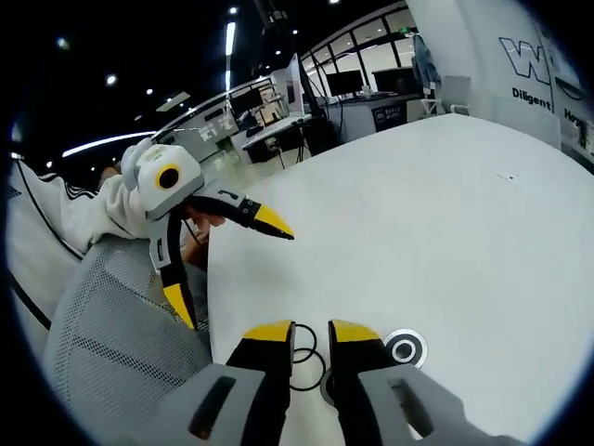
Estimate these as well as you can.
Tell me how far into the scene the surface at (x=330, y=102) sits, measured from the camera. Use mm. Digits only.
2151
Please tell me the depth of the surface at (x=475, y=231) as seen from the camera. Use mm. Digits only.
187
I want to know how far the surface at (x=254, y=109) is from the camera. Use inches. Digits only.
127.4
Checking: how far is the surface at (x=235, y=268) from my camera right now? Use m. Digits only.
0.289
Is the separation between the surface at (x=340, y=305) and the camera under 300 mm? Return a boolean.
True
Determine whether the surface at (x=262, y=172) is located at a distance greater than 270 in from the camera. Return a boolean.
False
